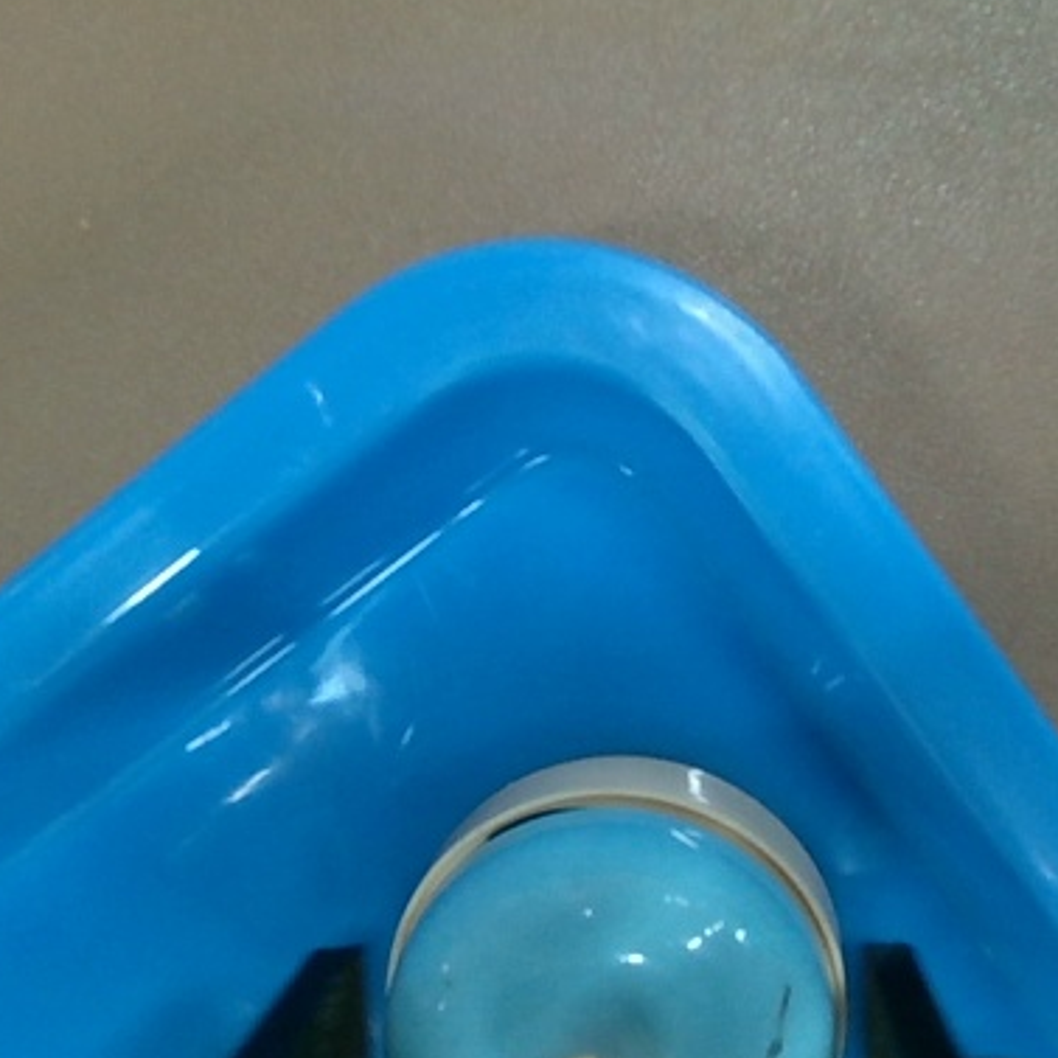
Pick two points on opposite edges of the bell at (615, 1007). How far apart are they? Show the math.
True size ≈ 5.6 cm
Edges: (388, 1007), (846, 1007)
Size in pixels = 846 − 388 = 458 px
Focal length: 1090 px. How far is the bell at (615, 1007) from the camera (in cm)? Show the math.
Depth = focal length × true size ÷ size in pixels = 1090 × 5.6 ÷ 458 = 13.3 cm
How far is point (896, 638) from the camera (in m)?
0.116
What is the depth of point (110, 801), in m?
0.160
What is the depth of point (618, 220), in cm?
15.1
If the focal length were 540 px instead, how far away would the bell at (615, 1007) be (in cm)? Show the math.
Depth = focal length × true size ÷ size in pixels = 540 × 5.6 ÷ 458 = 6.6 cm
